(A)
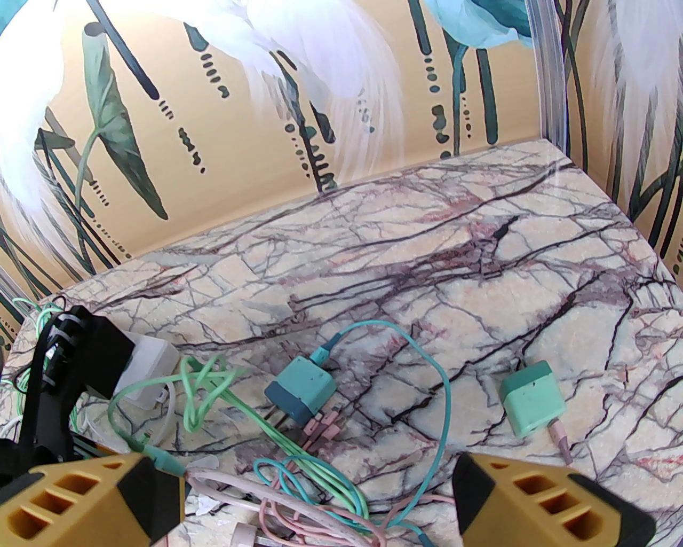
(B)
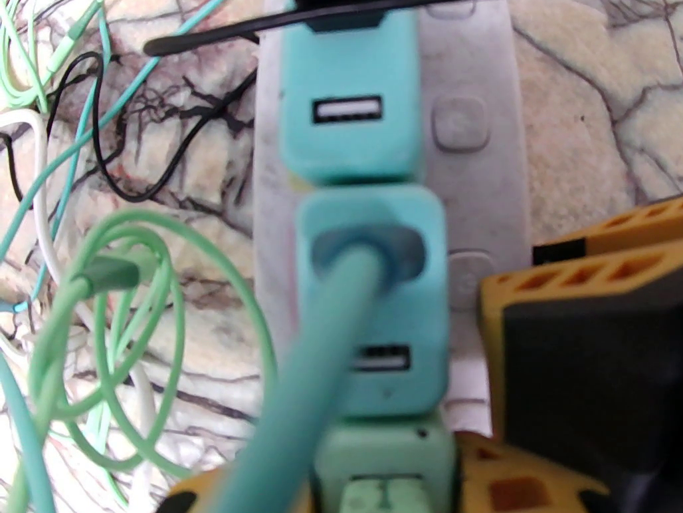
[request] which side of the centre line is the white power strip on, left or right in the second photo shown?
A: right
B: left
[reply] A
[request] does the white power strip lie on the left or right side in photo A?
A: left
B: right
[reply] A
